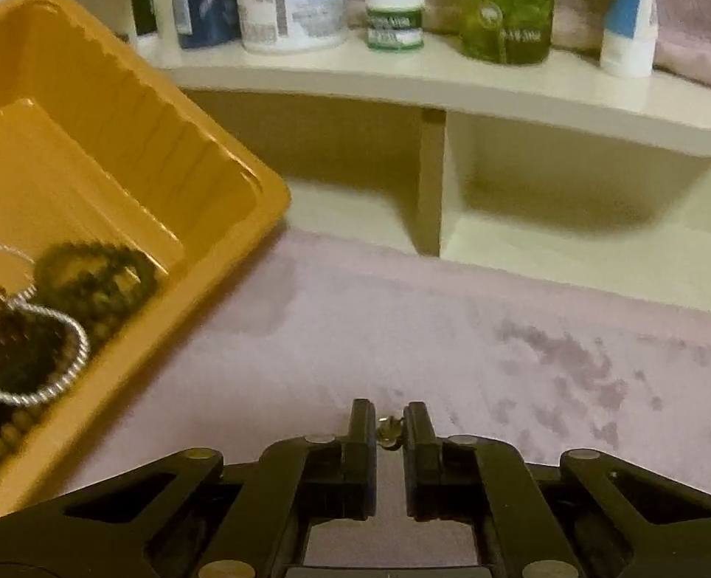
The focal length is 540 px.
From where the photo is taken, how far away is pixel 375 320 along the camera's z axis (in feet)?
0.860

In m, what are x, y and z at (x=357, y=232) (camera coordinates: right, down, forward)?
(0.001, -0.033, 0.328)

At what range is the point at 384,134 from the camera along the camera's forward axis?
376 mm

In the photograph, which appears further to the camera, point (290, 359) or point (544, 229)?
point (544, 229)

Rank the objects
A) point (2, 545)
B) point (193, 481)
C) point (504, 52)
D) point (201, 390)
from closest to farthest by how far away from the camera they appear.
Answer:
point (2, 545) < point (193, 481) < point (201, 390) < point (504, 52)

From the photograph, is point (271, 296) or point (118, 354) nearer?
point (118, 354)

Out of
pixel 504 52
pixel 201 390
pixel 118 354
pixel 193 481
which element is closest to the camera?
pixel 193 481

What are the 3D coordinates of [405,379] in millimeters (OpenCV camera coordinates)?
(21, 38, 233)

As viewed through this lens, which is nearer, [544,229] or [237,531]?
[237,531]

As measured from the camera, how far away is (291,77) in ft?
0.900

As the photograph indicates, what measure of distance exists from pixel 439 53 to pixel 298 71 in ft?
0.249

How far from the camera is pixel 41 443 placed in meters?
0.167

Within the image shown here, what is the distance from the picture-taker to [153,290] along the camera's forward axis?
28.4 centimetres

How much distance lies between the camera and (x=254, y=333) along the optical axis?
258 millimetres

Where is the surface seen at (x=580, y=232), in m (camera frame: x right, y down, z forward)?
(0.139, -0.034, 0.324)

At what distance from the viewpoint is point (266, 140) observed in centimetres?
40.8

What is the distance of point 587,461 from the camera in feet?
0.266

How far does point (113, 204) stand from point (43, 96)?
91mm

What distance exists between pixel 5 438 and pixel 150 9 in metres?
0.302

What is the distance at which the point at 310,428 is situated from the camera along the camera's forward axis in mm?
214

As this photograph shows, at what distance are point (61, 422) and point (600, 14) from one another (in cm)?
32.1

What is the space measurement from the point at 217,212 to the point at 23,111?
0.508 feet

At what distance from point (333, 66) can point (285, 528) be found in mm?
249
